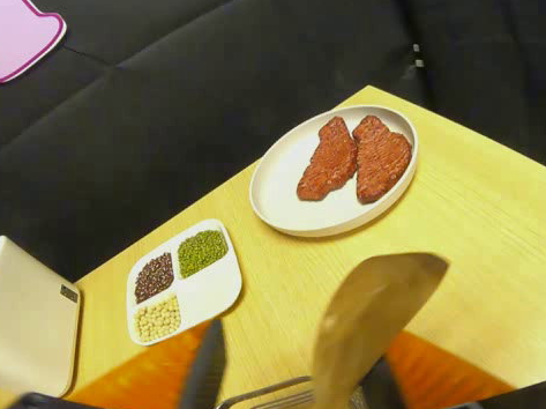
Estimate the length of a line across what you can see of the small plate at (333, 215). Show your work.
Actual span ≈ 19.9 cm
Opposite edges: (253, 207), (417, 137)
Span in pixels = sqrt((417 - 253)^2 + (207 - 137)^2) = 178 px
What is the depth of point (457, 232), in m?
0.285
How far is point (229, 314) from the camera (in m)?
0.330
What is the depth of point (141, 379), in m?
0.093
